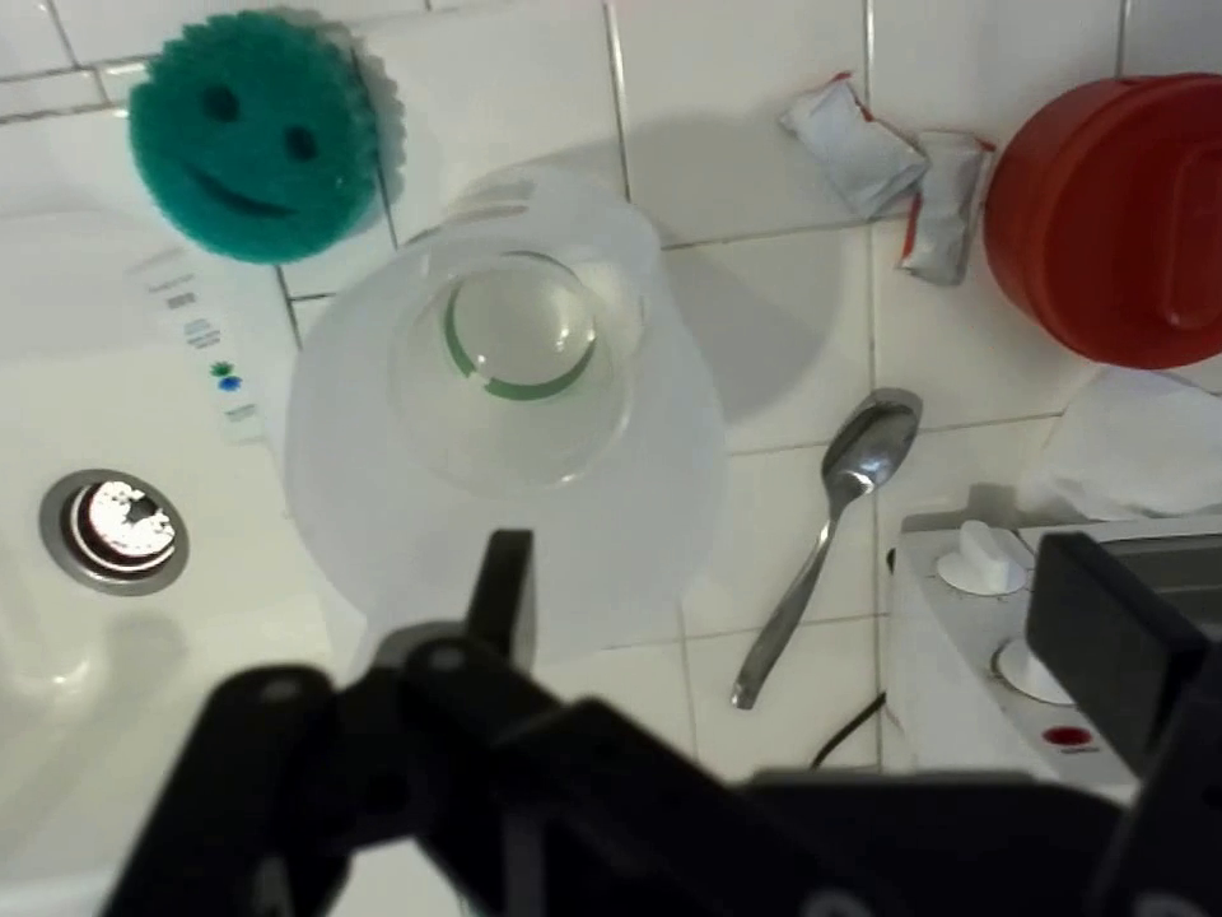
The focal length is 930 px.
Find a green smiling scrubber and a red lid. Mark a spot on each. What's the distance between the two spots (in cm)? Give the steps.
Green smiling scrubber: at (251, 116), depth ~ 37.6 cm
Red lid: at (1185, 189), depth ~ 36.8 cm
Offset in the image plane ~ 37.2 cm
Depth offset = 37.6 - 36.8 = 0.8 cm
Straight-line distance = sqrt(offset in the image plane**2 + depth offset**2) = sqrt(37.2**2 + 0.8**2) = 37.2 cm
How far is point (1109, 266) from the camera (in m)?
0.387
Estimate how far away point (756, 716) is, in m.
0.561
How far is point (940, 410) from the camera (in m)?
0.479
